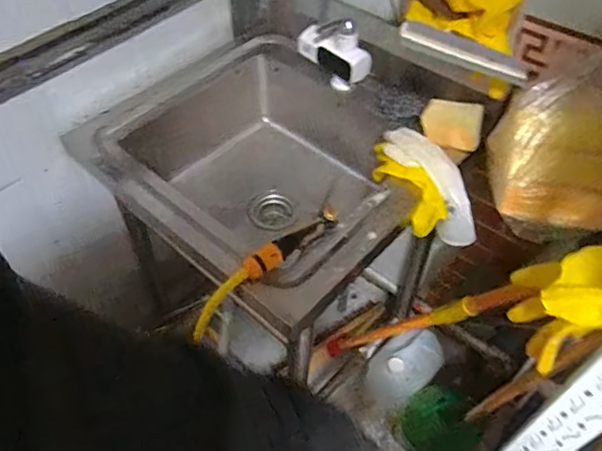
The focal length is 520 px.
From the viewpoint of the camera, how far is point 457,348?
4.320ft

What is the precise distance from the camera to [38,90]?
900 millimetres

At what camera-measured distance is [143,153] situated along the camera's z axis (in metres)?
1.109

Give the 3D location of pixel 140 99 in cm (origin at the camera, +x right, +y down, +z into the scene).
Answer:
(-33.6, -26.4, 107.4)

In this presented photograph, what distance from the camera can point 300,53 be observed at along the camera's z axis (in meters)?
1.092

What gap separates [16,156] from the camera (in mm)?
946

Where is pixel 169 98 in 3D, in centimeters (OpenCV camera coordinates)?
(-27.6, -26.5, 107.6)

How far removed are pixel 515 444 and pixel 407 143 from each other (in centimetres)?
51.5

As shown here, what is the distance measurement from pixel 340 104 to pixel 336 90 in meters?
0.063

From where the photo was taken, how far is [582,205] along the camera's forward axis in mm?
753

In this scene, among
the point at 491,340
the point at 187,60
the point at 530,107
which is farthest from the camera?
the point at 491,340

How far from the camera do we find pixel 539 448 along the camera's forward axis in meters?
0.646

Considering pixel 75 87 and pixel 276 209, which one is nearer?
pixel 75 87

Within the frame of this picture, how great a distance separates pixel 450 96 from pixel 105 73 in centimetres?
66.2

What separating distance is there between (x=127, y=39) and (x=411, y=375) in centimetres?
99.3

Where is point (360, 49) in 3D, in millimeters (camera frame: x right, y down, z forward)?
(115, -343, 1017)

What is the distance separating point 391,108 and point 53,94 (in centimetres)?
63.8

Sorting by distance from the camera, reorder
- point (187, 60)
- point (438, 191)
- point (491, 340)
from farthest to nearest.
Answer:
point (491, 340) > point (187, 60) > point (438, 191)

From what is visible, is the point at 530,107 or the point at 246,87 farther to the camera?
the point at 246,87

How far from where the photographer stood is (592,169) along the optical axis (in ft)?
2.394

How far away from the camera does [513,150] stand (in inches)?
30.11

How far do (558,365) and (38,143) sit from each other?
0.914m

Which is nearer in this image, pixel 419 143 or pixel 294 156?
pixel 419 143
